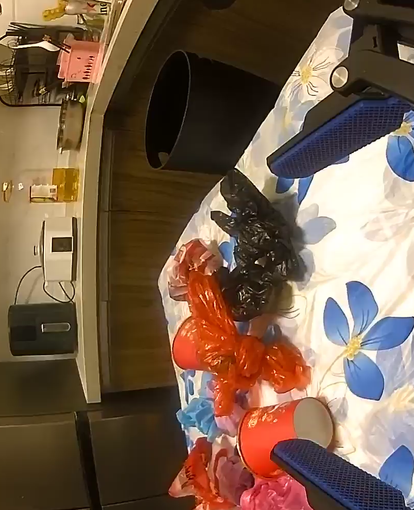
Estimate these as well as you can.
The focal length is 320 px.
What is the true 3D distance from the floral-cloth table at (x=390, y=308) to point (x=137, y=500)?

about 110.0 centimetres

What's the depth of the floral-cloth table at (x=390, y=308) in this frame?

about 22.6 centimetres

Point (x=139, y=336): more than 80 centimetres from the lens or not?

yep

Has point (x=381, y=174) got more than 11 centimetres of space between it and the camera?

yep

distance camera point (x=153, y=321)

about 105.9 centimetres

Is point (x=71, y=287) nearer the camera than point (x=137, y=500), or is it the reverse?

point (x=137, y=500)

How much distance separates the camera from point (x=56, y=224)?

about 117.9 centimetres

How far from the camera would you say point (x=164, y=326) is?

about 107.9 centimetres

